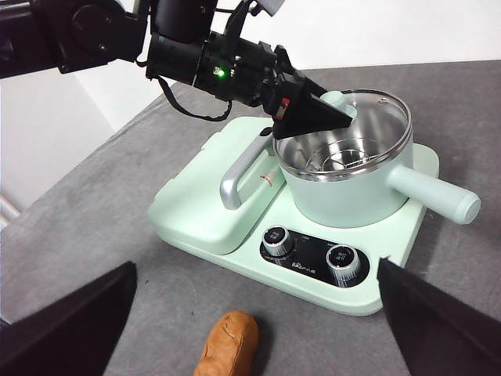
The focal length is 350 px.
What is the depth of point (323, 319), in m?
0.406
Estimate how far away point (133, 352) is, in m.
0.460
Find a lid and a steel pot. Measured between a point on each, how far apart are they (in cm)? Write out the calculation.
Lid: pixel (334, 154), depth ≈ 44.6 cm
Steel pot: pixel (350, 176), depth ≈ 36.3 cm
Difference across the image ≈ 3.0 cm
Depth difference = 44.6 - 36.3 = 8.3 cm
Distance = sqrt(difference across the image^2 + depth difference^2) = sqrt(3.0^2 + 8.3^2) = 8.8 cm
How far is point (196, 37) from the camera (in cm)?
32.3
